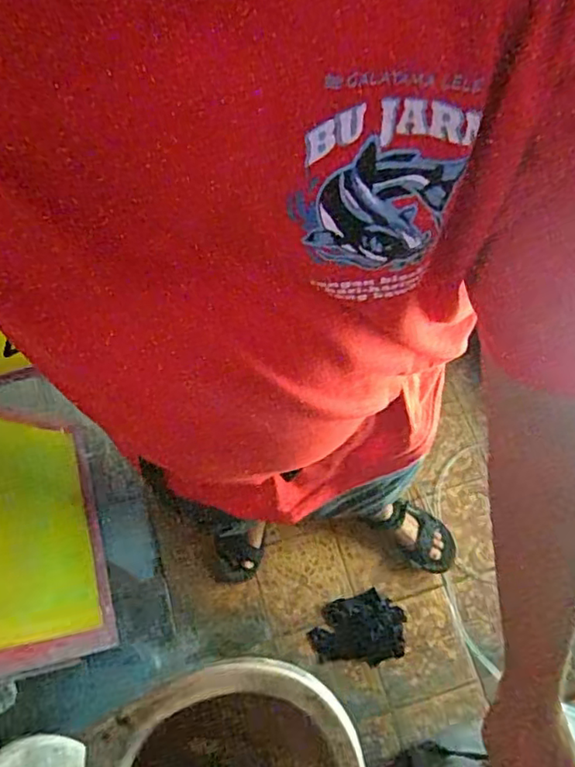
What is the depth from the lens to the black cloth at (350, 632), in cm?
130.2
